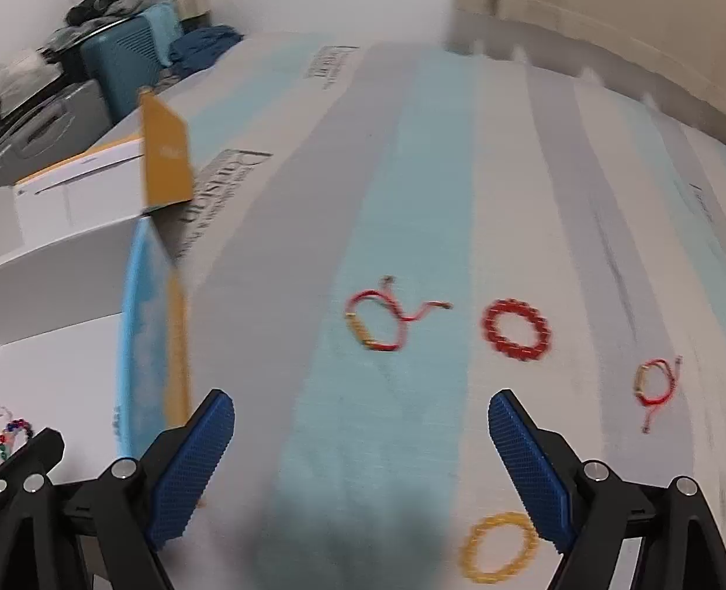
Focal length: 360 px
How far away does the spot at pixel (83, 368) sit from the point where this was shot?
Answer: It's about 30.3 centimetres away.
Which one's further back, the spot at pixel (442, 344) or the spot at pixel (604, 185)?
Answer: The spot at pixel (604, 185) is the more distant one.
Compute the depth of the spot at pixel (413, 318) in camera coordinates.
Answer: Looks like 35.4 centimetres.
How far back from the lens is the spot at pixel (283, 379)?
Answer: Looks like 31.3 centimetres.
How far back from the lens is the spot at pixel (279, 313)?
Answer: Maybe 35.7 centimetres.
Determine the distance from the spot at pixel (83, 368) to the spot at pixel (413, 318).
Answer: Somewhere around 36.7 centimetres.
